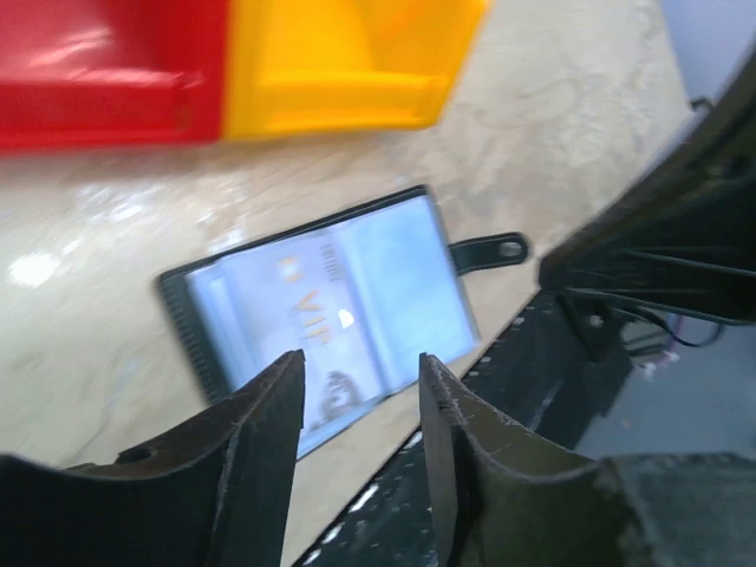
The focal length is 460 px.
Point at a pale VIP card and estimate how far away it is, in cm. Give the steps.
Location: (289, 284)
Edges: (271, 243), (337, 417)
Span in the image = √((337 − 271)² + (417 − 243)²) = 186 px
Real span ≈ 8.9 cm
Depth = focal length × real span ÷ span in the image = 460 × 8.9 ÷ 186 = 22.0 cm
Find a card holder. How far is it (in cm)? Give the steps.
Location: (356, 286)
Edges: (325, 219), (387, 395)
Span in the image = √((387 − 325)² + (395 − 219)²) = 187 px
Real span ≈ 9.8 cm
Depth = focal length × real span ÷ span in the image = 460 × 9.8 ÷ 187 = 24.1 cm
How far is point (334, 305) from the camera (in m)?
0.229
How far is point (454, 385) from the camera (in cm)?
11.3
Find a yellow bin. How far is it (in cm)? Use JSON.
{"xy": [289, 59], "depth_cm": 23.1}
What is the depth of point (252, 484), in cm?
7.9
